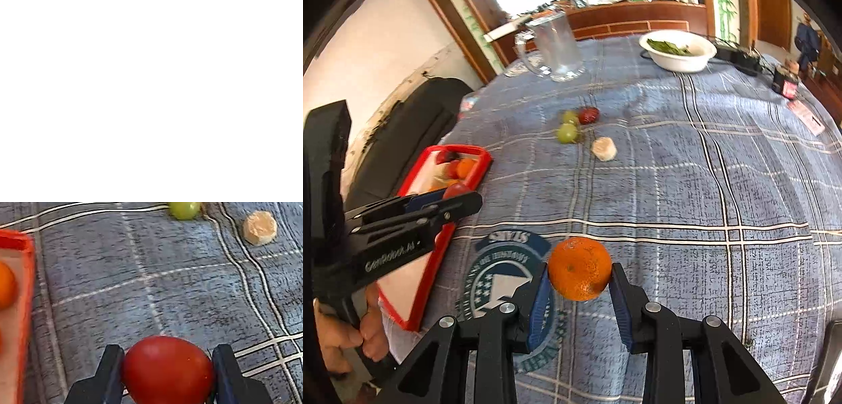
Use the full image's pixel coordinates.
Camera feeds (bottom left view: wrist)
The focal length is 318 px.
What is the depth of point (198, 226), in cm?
24.8
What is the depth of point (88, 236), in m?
0.238
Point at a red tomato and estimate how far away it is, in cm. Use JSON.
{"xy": [169, 377], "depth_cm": 10.3}
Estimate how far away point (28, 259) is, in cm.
19.3
